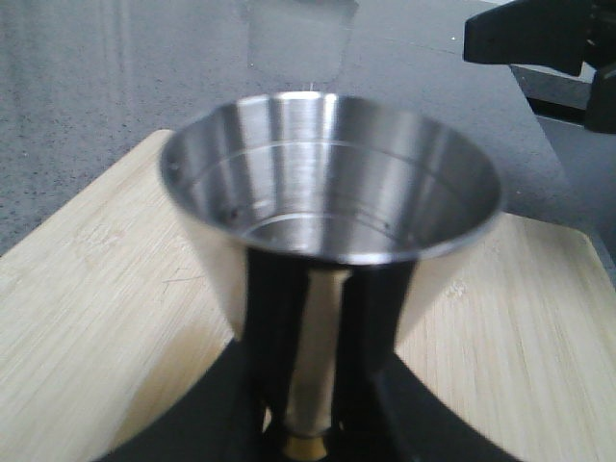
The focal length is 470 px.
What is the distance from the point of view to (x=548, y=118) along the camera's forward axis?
69.6 centimetres

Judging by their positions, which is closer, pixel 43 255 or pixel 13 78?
pixel 43 255

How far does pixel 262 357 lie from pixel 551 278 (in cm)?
21.9

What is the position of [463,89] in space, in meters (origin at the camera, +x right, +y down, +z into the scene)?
(0.177, -0.141, 0.547)

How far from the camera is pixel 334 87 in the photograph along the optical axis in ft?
1.586

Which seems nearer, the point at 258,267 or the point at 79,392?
the point at 258,267

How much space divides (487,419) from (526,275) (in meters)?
0.096

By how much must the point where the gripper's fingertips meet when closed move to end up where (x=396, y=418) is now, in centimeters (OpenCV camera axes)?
(1.4, -0.2, -4.4)

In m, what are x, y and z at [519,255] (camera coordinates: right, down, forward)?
(0.113, 0.024, 0.257)

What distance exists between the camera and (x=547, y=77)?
26.16 inches

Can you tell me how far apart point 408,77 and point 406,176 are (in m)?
0.503

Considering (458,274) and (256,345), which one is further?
(458,274)

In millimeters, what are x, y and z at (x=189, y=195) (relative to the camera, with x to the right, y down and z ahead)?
(-17, -2, 69)

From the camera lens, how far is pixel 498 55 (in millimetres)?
247

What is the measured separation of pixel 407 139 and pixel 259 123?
0.025m

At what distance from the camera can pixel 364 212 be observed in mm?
84

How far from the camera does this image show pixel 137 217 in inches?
8.99

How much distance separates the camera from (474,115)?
19.07 inches

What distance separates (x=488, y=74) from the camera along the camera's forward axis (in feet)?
2.011

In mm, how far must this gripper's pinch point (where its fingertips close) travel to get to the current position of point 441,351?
95

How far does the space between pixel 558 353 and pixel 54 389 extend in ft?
0.629

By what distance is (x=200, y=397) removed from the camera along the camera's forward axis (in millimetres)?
75

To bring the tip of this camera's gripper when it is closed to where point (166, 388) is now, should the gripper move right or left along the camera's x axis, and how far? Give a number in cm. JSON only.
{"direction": "left", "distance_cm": 4.7}

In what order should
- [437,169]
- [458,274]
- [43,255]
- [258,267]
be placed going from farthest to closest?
[458,274]
[43,255]
[437,169]
[258,267]

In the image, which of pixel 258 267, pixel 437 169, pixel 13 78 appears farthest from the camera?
pixel 13 78

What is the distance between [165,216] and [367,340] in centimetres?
18.9

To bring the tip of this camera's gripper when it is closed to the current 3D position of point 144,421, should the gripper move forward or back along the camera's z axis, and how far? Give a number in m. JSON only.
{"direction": "forward", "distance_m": 0.032}
